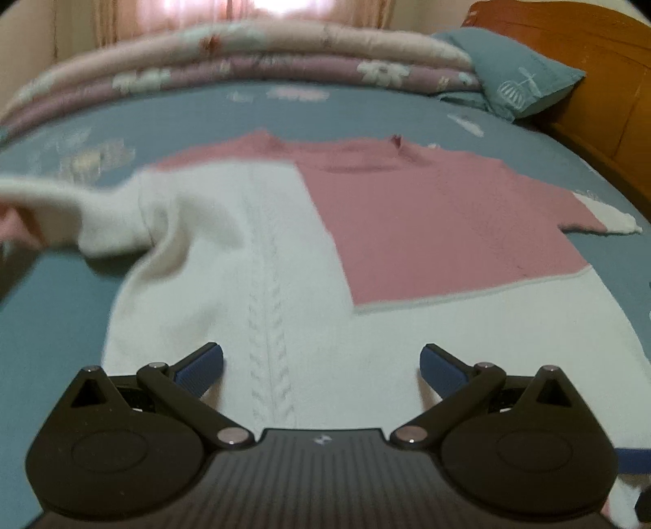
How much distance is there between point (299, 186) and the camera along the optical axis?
0.937 ft

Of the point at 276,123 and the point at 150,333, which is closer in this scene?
the point at 150,333

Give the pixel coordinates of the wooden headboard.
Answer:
(590, 81)

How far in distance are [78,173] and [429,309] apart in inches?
18.31

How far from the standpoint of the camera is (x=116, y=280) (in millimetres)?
182

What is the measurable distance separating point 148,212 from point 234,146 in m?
0.184

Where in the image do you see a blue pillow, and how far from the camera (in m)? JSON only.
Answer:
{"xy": [517, 77], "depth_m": 0.675}

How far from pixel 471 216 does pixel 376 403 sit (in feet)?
0.736

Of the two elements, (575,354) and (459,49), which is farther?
(459,49)

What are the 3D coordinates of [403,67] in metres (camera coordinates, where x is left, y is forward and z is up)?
(-0.255, 0.758, 0.643)

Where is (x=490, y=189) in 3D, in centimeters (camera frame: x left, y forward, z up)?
(-21.1, 32.6, 10.6)

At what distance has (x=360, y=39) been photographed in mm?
695

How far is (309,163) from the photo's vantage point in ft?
1.062

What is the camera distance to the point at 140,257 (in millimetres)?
198

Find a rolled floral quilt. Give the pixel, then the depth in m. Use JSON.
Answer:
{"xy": [244, 56], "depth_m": 0.678}

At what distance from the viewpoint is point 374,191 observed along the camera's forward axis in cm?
29.4

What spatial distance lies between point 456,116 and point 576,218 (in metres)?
0.451

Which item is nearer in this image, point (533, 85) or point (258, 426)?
point (258, 426)

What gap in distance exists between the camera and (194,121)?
0.442 m

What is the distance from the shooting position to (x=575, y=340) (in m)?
0.175
